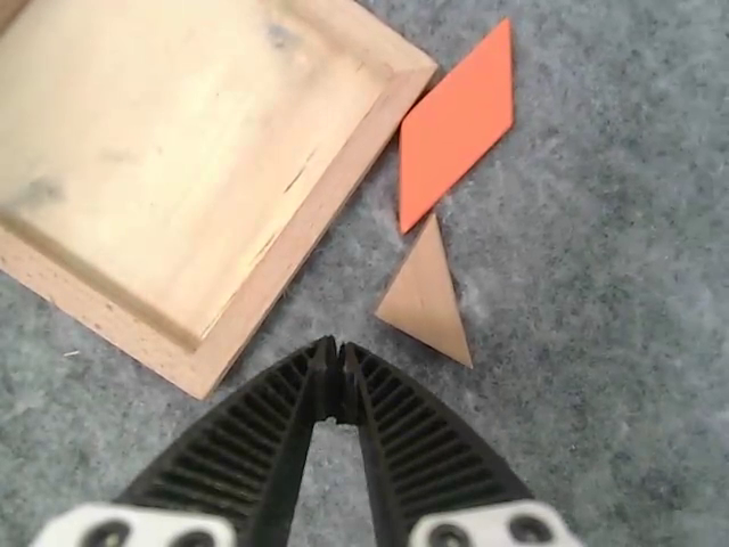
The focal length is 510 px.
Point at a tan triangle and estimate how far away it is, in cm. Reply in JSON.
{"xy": [427, 300], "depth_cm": 15.2}
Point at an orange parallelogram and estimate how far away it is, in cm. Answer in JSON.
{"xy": [456, 120], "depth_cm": 15.6}
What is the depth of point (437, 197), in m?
0.155
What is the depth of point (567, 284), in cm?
16.6
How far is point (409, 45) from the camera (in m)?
0.156
